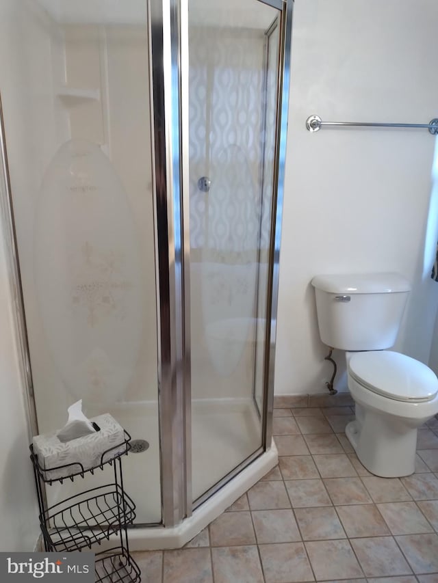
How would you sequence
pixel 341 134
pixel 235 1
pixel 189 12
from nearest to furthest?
pixel 189 12 → pixel 235 1 → pixel 341 134

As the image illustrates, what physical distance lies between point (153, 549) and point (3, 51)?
1.62 metres

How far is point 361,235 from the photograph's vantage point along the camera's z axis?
213 cm

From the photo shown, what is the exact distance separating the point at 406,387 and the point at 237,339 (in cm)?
71

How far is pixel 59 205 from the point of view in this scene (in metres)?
1.50

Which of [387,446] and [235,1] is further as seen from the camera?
[387,446]

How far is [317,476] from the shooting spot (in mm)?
1831

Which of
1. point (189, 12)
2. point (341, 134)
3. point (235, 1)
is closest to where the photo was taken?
point (189, 12)

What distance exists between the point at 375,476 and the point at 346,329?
0.66 m

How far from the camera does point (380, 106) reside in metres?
1.98

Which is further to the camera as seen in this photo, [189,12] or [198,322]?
[198,322]

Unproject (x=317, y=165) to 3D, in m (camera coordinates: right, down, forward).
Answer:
(0.47, -0.60, 2.01)

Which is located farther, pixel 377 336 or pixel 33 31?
pixel 377 336

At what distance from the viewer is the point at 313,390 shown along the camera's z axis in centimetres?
236

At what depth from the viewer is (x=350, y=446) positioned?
204cm

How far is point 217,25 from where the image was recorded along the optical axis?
135 centimetres

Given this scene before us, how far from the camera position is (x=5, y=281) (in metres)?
1.20

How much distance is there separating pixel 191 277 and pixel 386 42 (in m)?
1.46

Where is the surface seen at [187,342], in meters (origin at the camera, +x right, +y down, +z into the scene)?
(-0.10, 0.16, 1.36)

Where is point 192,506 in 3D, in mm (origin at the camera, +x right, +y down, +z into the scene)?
(-96, 780, 1534)

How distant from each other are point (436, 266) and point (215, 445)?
142cm

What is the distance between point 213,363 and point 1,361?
30.0 inches

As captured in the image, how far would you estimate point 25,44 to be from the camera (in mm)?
1332
